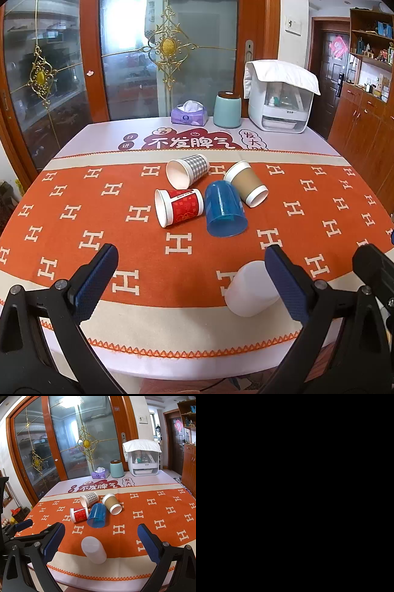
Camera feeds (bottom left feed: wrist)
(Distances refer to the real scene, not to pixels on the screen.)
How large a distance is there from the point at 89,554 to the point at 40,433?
61.14 inches

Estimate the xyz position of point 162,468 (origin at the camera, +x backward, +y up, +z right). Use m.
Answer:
(-2.874, 1.044, 2.498)

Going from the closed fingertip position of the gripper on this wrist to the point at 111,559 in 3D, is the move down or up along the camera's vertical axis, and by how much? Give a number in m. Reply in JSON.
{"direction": "down", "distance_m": 0.179}

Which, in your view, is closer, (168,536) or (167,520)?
(168,536)

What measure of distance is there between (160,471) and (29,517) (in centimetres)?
127.4

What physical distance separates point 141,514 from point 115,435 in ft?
2.563

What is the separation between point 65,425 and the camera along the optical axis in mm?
754

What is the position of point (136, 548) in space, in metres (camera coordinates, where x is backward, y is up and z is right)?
(-0.266, -0.193, 0.135)

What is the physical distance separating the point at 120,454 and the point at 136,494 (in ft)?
1.696

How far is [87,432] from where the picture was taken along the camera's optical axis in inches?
31.36

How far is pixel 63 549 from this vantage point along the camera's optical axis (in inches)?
12.45

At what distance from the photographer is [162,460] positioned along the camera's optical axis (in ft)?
9.105

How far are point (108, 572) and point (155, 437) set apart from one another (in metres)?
4.280

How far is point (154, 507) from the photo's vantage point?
0.415m

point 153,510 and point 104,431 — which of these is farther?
point 104,431

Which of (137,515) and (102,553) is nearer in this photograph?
(102,553)

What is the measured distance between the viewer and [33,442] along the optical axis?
92.1cm

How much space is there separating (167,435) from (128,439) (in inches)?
123.15

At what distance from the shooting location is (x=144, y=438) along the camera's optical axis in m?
0.716

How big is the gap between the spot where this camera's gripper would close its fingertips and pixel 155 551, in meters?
0.082

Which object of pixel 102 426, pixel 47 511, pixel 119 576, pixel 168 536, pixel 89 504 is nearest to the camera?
pixel 119 576

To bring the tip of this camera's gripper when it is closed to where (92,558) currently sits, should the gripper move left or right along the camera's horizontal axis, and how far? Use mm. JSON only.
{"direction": "left", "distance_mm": 24}

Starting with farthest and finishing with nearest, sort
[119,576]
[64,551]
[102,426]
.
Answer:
[102,426]
[64,551]
[119,576]

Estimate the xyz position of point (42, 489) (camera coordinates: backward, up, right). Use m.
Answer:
(-1.444, 0.099, -1.006)

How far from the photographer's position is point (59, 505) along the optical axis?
0.617 metres

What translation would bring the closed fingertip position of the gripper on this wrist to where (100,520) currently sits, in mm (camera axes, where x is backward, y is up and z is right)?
(-244, -65, 4)

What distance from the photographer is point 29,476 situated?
1.170 m
